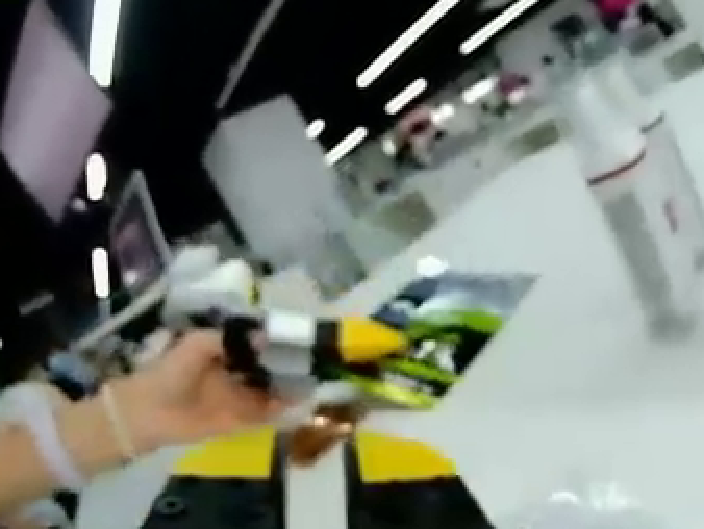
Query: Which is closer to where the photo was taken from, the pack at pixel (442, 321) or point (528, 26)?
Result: the pack at pixel (442, 321)
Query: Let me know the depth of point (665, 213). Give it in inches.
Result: ~5.8 inches
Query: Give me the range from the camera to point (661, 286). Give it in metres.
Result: ~0.154 metres
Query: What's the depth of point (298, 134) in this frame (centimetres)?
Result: ~467.3 centimetres
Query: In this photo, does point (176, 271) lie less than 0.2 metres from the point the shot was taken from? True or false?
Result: false
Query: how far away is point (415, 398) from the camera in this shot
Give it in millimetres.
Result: ~271 millimetres
